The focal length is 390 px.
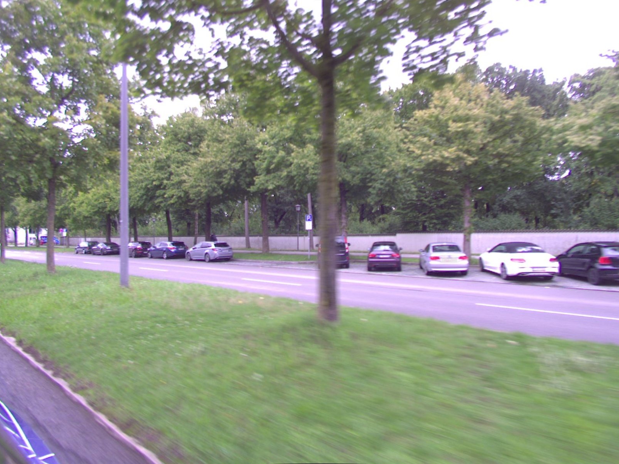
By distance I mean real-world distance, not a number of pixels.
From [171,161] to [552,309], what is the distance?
97.9ft

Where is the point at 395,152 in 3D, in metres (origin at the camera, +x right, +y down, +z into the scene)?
(4.84, -4.39, 21.63)

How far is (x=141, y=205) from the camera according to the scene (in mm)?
36003

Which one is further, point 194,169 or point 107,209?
point 107,209

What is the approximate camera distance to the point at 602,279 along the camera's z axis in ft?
41.8

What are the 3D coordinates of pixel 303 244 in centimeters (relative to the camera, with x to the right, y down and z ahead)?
(-63, 138, 4245)

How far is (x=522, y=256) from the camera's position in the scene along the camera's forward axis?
1411 centimetres

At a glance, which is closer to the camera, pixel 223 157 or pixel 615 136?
pixel 615 136

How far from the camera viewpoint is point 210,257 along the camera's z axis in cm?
2738

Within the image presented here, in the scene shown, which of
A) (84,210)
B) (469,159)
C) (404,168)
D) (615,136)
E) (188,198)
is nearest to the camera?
(615,136)

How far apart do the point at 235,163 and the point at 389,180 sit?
37.2ft

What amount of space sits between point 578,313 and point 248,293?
314 inches

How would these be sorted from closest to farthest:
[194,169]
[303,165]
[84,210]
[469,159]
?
[469,159] < [303,165] < [194,169] < [84,210]

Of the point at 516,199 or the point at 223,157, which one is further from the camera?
the point at 516,199

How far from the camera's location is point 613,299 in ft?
32.5

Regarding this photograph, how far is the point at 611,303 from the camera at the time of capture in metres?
9.26

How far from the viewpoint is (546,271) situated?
13.6m

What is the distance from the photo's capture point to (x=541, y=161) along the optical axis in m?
20.1

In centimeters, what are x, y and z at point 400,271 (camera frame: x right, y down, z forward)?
(436, 185, 1836)

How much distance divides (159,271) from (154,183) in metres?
13.9

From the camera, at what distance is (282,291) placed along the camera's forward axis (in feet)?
37.4

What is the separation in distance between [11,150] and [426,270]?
15.5 metres

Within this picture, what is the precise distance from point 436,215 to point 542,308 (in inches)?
987
